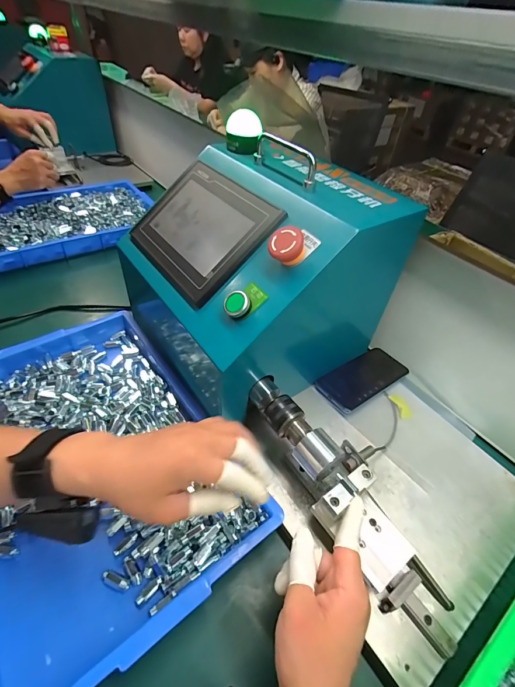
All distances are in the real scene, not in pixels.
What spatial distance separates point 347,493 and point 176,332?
1.257ft

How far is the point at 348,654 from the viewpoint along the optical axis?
0.250 meters

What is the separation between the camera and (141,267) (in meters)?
0.468

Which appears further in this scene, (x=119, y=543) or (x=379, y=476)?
(x=379, y=476)

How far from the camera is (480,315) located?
1.522 ft

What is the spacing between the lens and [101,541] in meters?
0.371

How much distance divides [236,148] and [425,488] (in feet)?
1.700

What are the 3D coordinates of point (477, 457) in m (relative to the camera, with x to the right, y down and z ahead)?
(0.303, 0.156, 0.460)

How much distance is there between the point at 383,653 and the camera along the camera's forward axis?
12.13 inches

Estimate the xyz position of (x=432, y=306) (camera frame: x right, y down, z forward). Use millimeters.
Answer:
(254, -54, 488)

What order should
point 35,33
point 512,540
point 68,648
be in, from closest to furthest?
point 68,648 → point 512,540 → point 35,33

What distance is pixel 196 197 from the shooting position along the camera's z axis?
45.7 cm

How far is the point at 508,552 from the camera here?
0.380 m

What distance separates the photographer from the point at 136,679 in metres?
0.311

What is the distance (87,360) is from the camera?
1.785ft

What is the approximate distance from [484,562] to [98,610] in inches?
16.20

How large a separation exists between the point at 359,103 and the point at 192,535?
2.705 metres

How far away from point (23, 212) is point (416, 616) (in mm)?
1072

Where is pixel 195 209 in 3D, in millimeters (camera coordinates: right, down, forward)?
(-81, -178, 448)

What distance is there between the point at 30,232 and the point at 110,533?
27.65 inches

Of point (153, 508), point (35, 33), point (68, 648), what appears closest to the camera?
point (153, 508)

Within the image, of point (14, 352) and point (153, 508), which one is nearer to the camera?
point (153, 508)

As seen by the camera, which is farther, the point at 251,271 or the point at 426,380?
the point at 426,380
